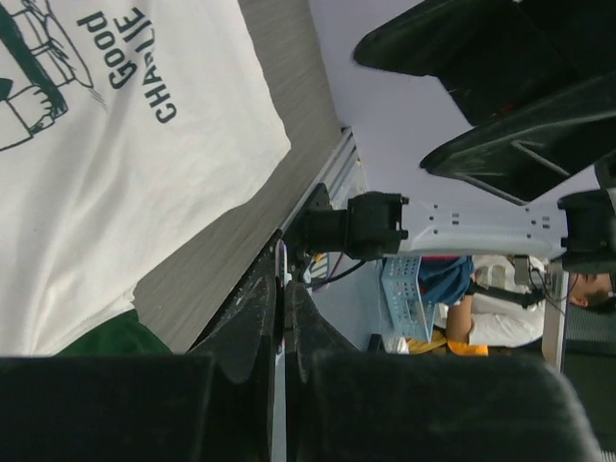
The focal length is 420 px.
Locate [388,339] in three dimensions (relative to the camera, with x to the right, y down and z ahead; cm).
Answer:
(19.3, 26.2, 101.7)

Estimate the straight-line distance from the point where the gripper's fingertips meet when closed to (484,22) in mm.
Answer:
161

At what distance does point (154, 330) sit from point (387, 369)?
0.362 meters

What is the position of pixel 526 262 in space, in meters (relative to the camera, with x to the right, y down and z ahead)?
(0.538, 0.077, 1.051)

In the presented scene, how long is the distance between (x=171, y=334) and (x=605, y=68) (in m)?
0.358

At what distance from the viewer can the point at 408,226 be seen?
1.779 ft

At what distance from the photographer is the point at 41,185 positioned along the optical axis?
269 mm

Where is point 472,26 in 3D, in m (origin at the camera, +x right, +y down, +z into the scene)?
(0.077, -0.096, 0.199)

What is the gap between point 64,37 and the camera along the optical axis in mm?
289

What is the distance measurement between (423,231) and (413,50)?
368 mm

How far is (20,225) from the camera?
0.254 m

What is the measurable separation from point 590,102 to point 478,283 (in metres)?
1.281

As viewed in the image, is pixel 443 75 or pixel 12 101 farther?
pixel 12 101

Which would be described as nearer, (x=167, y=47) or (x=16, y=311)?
(x=16, y=311)

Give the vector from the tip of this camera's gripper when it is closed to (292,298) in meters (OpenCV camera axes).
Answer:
(0.007, 0.000, -0.034)

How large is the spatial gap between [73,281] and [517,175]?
0.921ft

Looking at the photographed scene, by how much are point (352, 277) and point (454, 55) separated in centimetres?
63.0

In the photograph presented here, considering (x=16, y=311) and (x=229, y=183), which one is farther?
(x=229, y=183)

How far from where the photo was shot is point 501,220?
0.528m

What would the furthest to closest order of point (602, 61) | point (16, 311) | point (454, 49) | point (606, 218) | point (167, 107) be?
point (606, 218) → point (167, 107) → point (16, 311) → point (454, 49) → point (602, 61)

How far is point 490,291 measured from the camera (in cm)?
133.9

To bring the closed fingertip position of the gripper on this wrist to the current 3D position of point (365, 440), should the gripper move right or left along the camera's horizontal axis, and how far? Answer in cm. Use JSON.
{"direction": "right", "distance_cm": 1.6}

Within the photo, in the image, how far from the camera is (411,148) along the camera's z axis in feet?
2.725

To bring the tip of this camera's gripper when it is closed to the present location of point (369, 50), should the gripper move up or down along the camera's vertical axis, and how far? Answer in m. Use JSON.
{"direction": "up", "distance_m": 0.095}

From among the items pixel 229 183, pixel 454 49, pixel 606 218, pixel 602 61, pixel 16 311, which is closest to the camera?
pixel 602 61

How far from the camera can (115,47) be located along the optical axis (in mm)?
331

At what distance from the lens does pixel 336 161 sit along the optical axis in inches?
30.09
